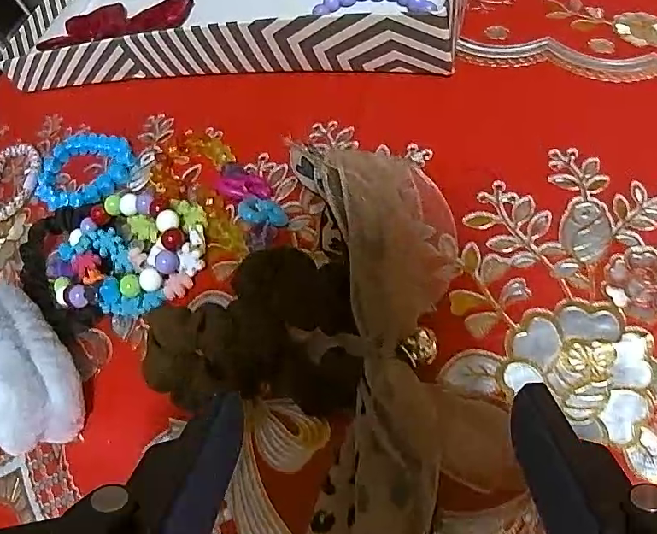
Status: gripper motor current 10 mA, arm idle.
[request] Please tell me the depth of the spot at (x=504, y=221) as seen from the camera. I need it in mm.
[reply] 185 millimetres
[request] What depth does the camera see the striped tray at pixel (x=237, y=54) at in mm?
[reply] 247 millimetres
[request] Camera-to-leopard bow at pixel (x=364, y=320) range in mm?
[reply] 145 millimetres
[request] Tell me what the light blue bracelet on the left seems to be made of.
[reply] Plastic or glass beads
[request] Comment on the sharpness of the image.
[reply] Slightly soft and grainy
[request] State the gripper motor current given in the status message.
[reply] The gripper motor current is 10 mA.
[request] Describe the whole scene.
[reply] Hair accessories and colourful beaded bracelets lie on a red cloth decorated with floral embroidery. A box with a zigzag striped side sits at the top, and two dark gripper fingers reach in from the bottom near a brown sheer bow.
